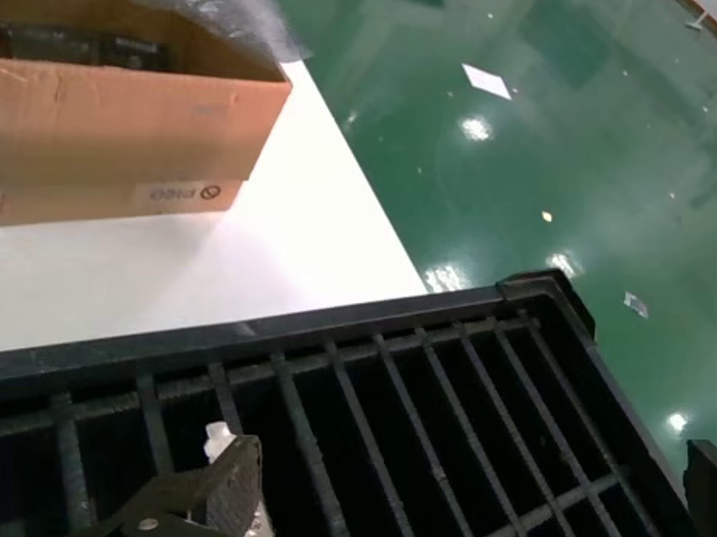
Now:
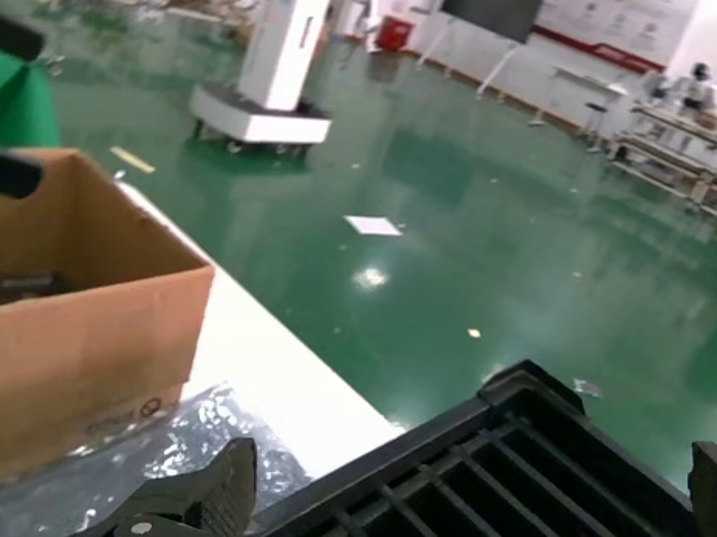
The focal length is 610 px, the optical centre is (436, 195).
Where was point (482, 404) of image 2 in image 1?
[496, 295]
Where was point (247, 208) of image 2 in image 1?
[372, 27]
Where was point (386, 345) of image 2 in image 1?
[460, 200]
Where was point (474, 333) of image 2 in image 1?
[547, 217]
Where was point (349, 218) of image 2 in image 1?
[466, 68]
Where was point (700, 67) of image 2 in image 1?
out of view
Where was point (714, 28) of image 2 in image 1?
out of view
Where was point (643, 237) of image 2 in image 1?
out of view
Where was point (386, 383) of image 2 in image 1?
[448, 233]
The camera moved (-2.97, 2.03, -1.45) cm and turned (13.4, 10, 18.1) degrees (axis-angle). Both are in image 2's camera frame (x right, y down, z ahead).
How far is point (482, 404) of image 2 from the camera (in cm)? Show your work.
Same point in image 1: (496, 295)
Lens distortion: small
With the camera's turn undone = (496, 295) rotated by (-13.4, -10, -18.1) degrees = (444, 438)
Shift in x = 444 - 482 = -38 px
Pixels from centre = 444 - 436 = 8 px
Depth = (focal length · move right - pixels from centre · move ahead) / shift = (610 · (-2.97) - 8 · (-1.45)) / (-38) = (-1811.7 - (-11.6)) / (-38) = -1800.1 / (-38) = 47.4 cm
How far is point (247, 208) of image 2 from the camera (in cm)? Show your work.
Same point in image 1: (372, 27)
Lens distortion: small
With the camera's turn undone = (372, 27) rotated by (-13.4, -10, -18.1) degrees = (239, 213)
Shift in x = 239 - 247 = -8 px, too small to triangulate
Estimated depth ≈ 272.2 cm
